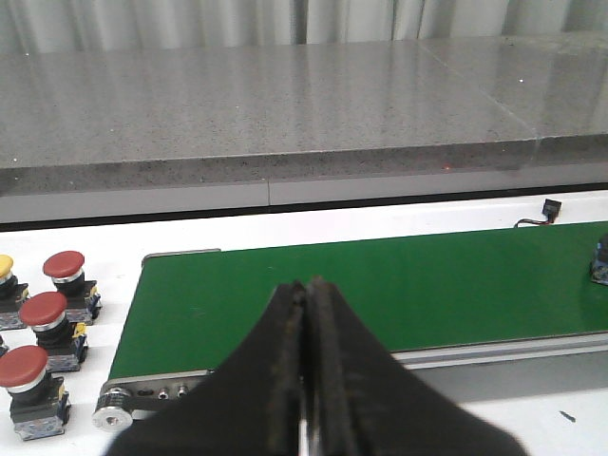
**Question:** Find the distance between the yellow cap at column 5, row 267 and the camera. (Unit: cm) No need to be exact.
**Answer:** Roughly 46cm from the viewpoint.

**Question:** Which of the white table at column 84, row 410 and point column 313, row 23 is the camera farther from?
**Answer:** Point column 313, row 23 is further.

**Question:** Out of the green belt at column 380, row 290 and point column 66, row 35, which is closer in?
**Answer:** Going with the green belt at column 380, row 290.

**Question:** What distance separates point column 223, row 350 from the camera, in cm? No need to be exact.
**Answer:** Around 37cm.

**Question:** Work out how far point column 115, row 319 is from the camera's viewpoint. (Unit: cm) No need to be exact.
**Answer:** Approximately 50cm.

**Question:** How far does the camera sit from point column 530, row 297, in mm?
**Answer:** It's about 412mm away.

